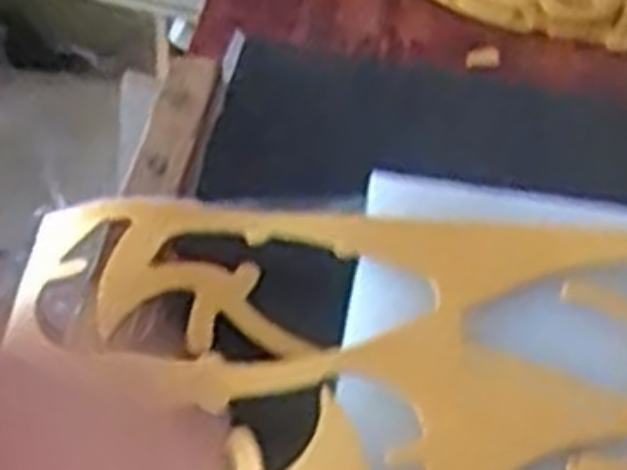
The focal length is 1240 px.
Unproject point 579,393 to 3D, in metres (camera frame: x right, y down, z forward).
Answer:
(0.140, 0.083, 0.639)

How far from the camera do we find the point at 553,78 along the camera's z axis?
90.4 centimetres

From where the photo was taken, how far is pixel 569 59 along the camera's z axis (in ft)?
2.98

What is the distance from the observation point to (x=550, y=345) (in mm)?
666

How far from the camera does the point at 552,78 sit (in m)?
0.90

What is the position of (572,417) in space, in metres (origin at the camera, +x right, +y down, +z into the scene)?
(0.134, 0.094, 0.626)

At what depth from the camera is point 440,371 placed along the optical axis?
652 mm

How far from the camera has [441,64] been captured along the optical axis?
0.91 meters

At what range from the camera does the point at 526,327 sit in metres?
0.67

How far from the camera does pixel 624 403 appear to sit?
0.63 meters

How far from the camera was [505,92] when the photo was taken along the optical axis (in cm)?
89.7
